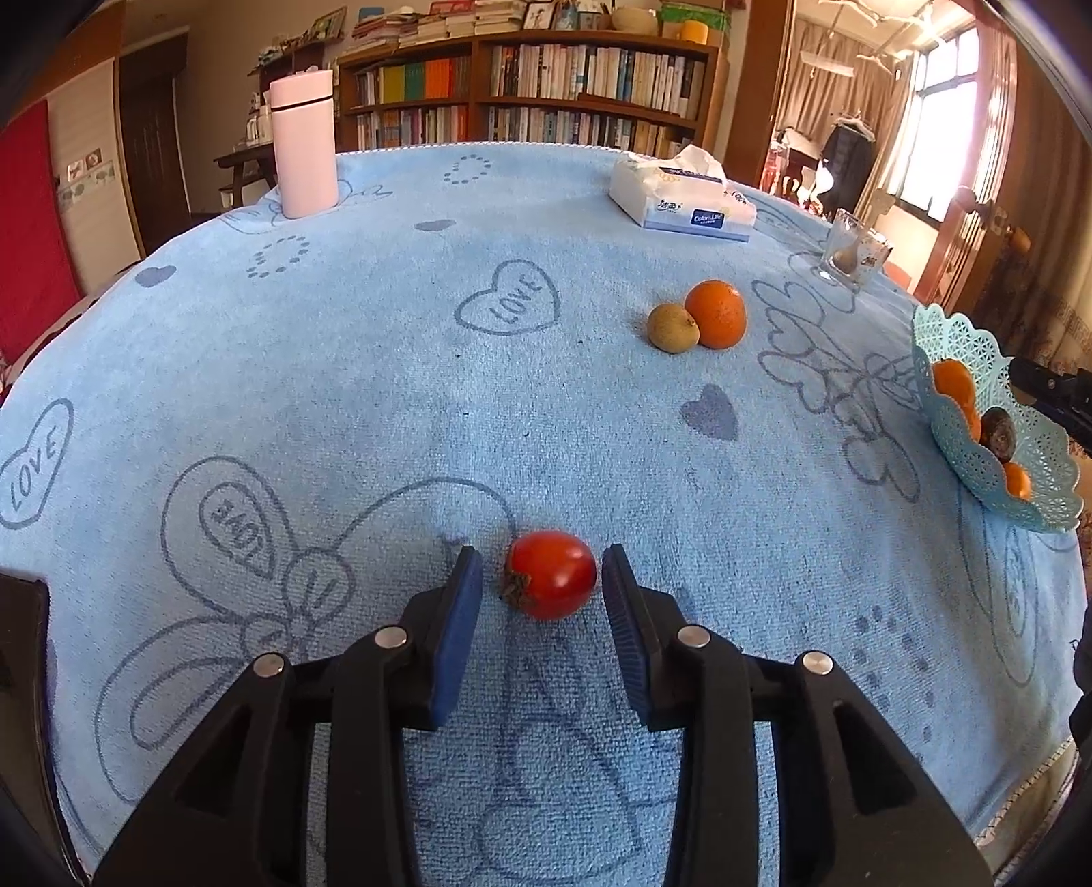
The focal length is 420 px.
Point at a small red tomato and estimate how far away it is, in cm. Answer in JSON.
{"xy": [547, 568], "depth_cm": 11.3}
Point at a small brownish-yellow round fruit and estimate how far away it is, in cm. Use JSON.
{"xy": [673, 331], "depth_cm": 20.2}
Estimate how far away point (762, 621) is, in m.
0.123
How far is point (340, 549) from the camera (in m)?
0.127
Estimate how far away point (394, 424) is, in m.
0.165
